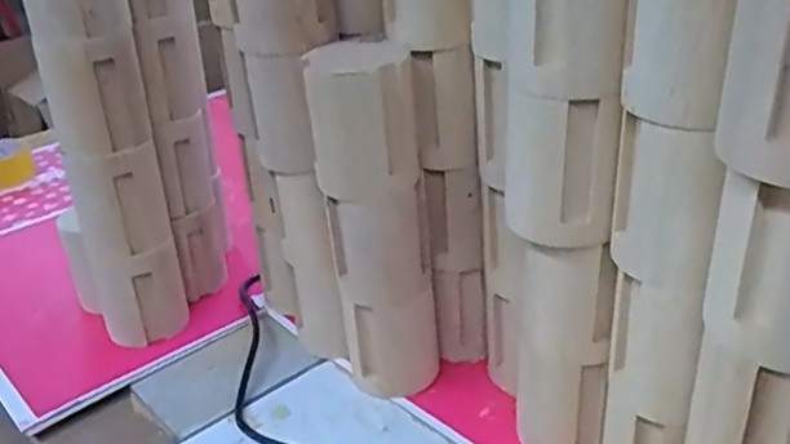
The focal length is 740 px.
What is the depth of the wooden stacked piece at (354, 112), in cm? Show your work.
Edge pixels: (358, 41), (358, 201)
Real size: about 12.1 cm
Size in pixels = 201 - 41 = 160 px
Distance = focal length * real size / size in pixels = 740 * 12.1 / 160 = 56.0 cm
